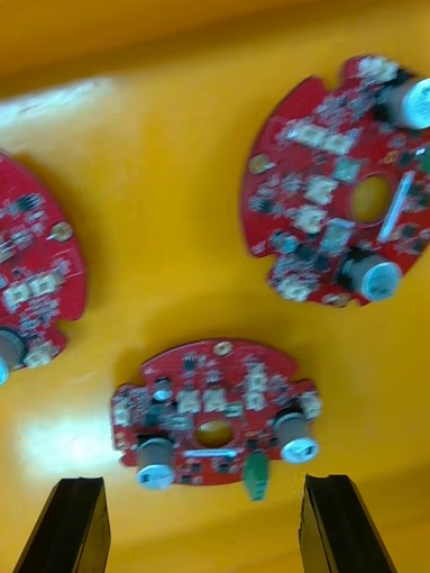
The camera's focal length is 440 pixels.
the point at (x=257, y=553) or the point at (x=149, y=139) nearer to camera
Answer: point at (x=149, y=139)
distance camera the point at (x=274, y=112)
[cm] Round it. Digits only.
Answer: 15
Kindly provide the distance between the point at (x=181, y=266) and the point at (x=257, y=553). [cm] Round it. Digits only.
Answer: 17
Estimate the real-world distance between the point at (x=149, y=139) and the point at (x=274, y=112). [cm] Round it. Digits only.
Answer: 4
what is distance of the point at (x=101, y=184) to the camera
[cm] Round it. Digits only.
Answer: 16
